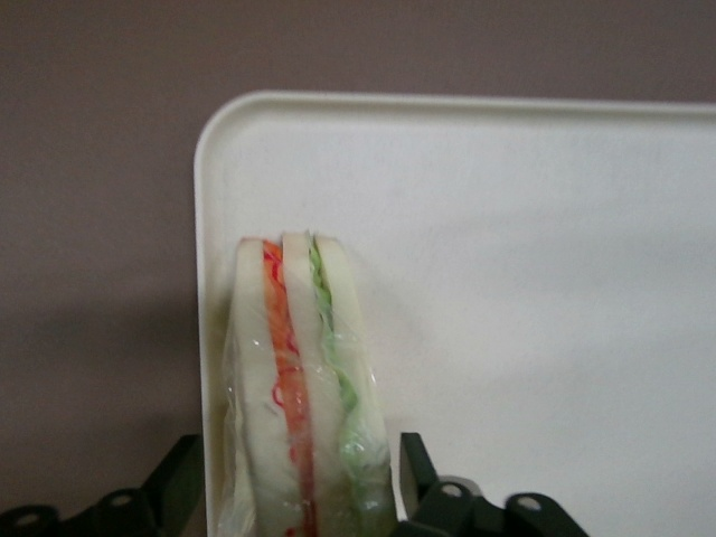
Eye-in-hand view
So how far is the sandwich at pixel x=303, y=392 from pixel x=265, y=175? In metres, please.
~0.109 m
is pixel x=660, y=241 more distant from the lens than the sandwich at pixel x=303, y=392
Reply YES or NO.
YES
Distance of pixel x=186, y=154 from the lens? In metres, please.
~0.206 m
